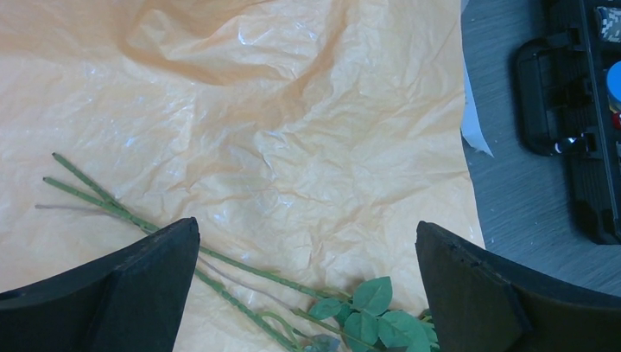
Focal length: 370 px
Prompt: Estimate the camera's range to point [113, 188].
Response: 0.332 meters

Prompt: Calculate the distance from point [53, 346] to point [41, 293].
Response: 0.013 meters

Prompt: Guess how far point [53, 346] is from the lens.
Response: 0.066 meters

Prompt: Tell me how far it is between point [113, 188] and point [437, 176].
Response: 0.315 meters

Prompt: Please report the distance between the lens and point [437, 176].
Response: 0.390 meters

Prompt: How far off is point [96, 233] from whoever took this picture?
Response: 0.323 meters

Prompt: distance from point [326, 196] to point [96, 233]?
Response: 0.208 meters

